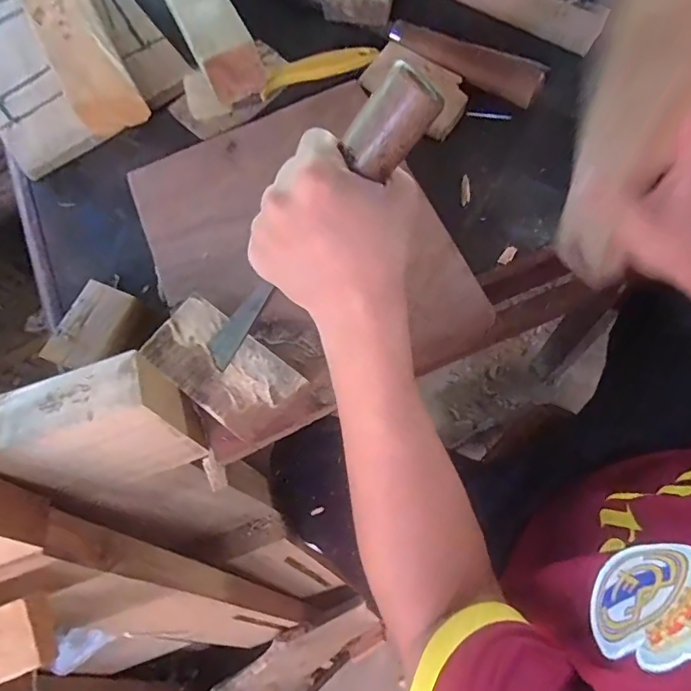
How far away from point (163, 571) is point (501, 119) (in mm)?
507

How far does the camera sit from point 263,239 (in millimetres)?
280

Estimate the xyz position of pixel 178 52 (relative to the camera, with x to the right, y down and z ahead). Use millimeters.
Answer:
(-150, -273, 508)

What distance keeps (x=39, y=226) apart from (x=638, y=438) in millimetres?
656

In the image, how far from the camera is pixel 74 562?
0.37 metres

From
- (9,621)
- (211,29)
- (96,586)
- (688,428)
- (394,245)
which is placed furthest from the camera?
(688,428)

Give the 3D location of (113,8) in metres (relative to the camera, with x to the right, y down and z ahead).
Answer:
(-0.219, -0.326, 0.535)

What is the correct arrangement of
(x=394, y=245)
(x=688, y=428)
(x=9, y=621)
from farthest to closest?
(x=688, y=428), (x=9, y=621), (x=394, y=245)

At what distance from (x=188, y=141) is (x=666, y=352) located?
0.58 m

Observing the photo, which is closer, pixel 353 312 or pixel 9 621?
pixel 353 312

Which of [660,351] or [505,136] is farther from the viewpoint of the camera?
[660,351]

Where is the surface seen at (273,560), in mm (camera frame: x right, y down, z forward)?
(-83, 267, 644)

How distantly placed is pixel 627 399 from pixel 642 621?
0.48 m

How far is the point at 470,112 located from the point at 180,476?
403 millimetres

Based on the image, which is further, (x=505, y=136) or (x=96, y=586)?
(x=505, y=136)

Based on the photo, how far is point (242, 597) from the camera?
58.1 cm

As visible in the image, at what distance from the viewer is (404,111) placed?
0.825ft

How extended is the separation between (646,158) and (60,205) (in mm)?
469

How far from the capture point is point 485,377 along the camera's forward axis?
1123 mm

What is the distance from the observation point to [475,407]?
3.574 ft

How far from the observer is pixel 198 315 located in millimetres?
383

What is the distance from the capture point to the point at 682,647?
0.531 ft

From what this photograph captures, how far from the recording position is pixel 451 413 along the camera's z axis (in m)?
1.08
